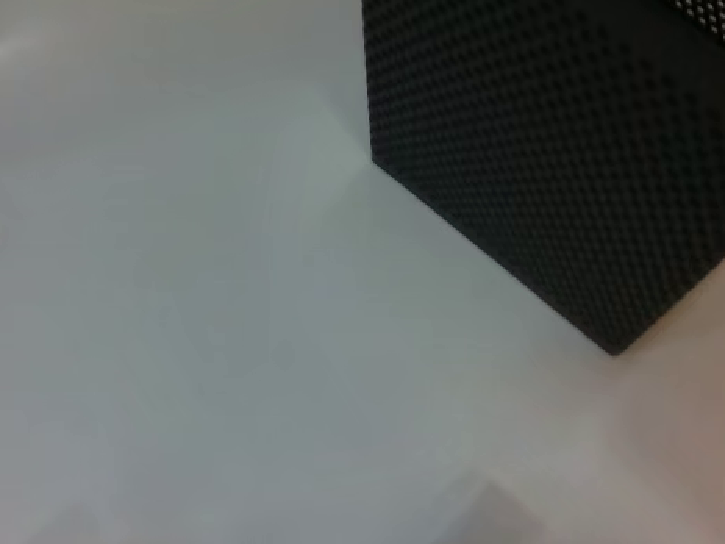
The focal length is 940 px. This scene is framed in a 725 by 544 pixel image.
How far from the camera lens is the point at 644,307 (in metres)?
0.174

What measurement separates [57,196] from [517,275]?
107 mm

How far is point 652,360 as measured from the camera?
7.99 inches

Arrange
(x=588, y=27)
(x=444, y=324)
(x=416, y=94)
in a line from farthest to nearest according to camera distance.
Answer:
(x=444, y=324), (x=416, y=94), (x=588, y=27)

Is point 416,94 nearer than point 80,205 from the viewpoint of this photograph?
Yes

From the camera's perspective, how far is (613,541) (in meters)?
0.193

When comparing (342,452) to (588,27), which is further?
(342,452)

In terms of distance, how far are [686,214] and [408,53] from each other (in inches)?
2.12

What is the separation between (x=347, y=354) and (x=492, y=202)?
4.7 cm

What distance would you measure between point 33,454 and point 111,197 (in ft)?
0.199

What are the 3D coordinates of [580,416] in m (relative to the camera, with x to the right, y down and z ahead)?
(0.046, 0.030, 0.200)

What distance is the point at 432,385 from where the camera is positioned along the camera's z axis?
20.3 cm

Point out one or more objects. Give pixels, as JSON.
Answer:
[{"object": "mesh holder", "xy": [580, 121]}]

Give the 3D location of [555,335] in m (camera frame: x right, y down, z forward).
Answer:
(0.041, 0.014, 0.205)

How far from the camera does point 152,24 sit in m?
0.231

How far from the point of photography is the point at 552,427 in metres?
0.199

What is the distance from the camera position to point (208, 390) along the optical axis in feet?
0.670

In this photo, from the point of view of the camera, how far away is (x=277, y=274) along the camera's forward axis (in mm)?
211
